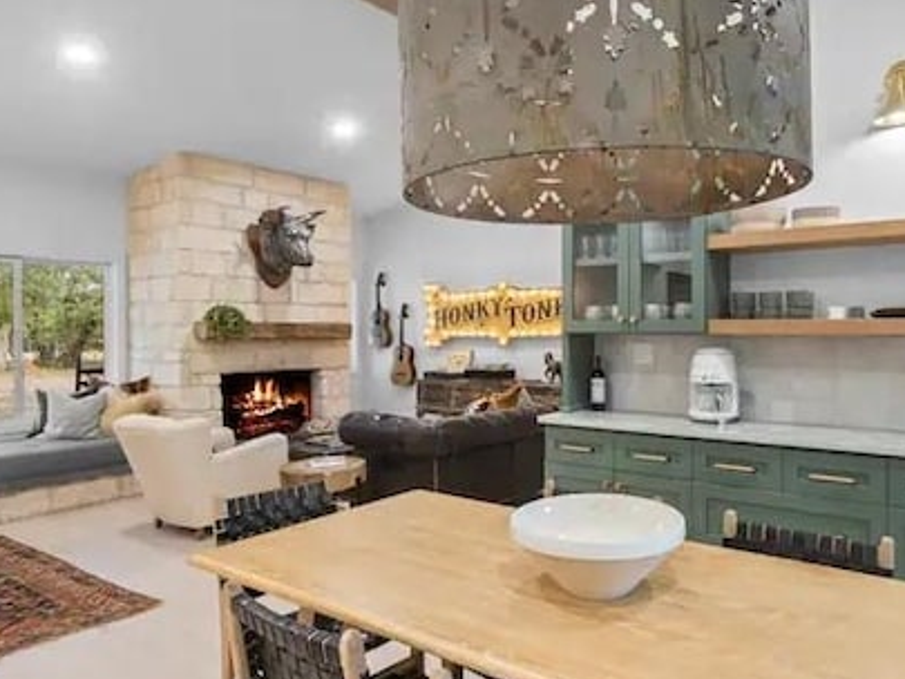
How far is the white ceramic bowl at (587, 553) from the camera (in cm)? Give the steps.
Edges: (509, 531), (686, 531)
Actual size: about 38.4 cm
Size in the image = 686 - 509 = 177 px
Focal length: about 770 px
Distance from the camera = focal length * actual size / size in the image = 770 * 38.4 / 177 = 167.1 cm
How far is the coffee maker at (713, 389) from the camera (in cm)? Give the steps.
Edges: (713, 346), (713, 423)
Actual size: about 37.4 cm
Size in the image = 423 - 346 = 77 px
Distance from the camera = focal length * actual size / size in the image = 770 * 37.4 / 77 = 374.0 cm
